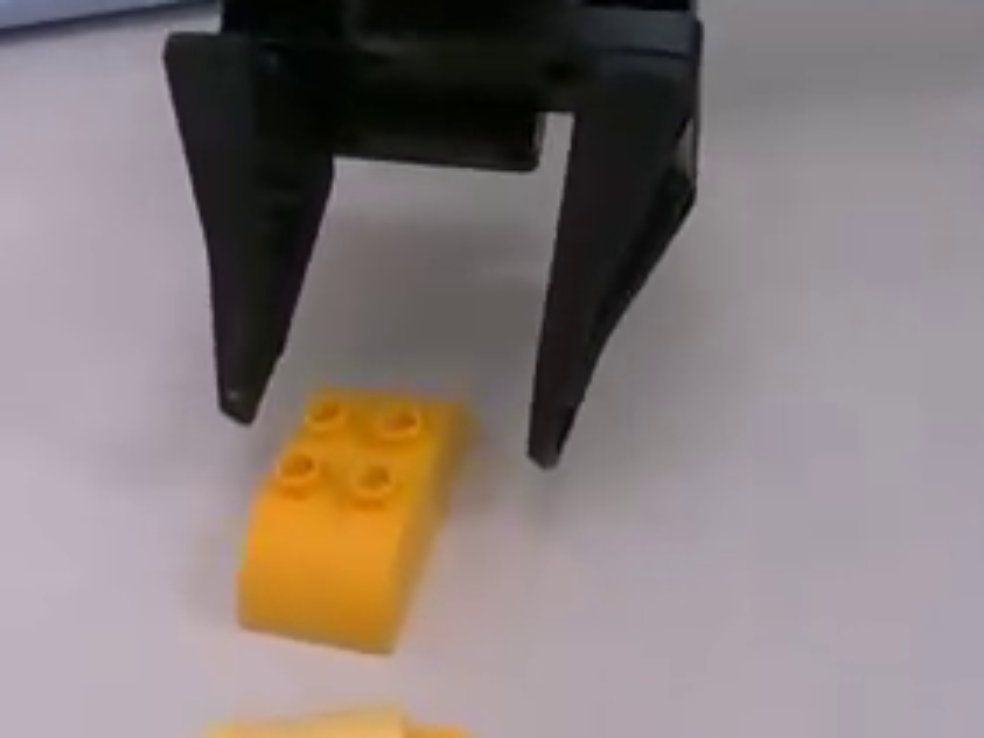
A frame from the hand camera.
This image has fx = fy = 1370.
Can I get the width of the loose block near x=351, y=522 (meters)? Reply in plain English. The loose block near x=351, y=522 is roughly 0.037 m across.
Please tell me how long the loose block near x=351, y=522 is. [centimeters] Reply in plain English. The length of the loose block near x=351, y=522 is about 5.4 cm.
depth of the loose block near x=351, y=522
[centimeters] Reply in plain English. From the viewpoint of this photo, the loose block near x=351, y=522 is 26.3 cm away.
